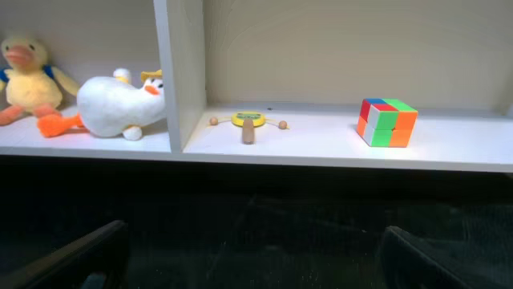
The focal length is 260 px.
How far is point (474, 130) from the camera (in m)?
0.40
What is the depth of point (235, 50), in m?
0.44
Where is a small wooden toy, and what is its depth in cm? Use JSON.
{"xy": [248, 120], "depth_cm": 38.4}
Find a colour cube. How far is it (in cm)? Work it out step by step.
Location: (387, 120)
Endpoints: (382, 146), (392, 98)
Size in pixels = sqrt((392 - 382)^2 + (146 - 98)^2) = 49 px
Physical size ≈ 6.6 cm
Distance = focal length * physical size / size in pixels = 260 * 6.6 / 49 = 35.0 cm
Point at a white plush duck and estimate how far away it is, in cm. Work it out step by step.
Location: (120, 108)
Endpoints: (101, 137), (102, 77)
Size in pixels = sqrt((102 - 101)^2 + (137 - 77)^2) = 60 px
Physical size ≈ 7.4 cm
Distance = focal length * physical size / size in pixels = 260 * 7.4 / 60 = 32.1 cm
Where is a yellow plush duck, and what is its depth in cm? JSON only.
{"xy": [29, 79], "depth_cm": 37.9}
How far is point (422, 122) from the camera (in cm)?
42.2
